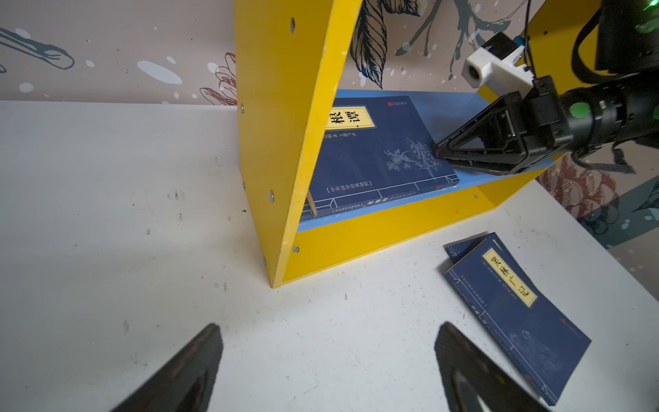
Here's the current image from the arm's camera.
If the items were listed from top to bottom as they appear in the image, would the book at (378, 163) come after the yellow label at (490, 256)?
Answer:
no
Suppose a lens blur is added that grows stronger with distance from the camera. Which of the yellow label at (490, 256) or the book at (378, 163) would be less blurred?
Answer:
the book
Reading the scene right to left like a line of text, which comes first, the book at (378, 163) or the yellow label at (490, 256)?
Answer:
the yellow label
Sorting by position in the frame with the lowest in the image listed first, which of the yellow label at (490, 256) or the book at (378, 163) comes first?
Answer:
the yellow label
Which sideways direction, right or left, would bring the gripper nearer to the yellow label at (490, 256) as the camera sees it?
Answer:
right
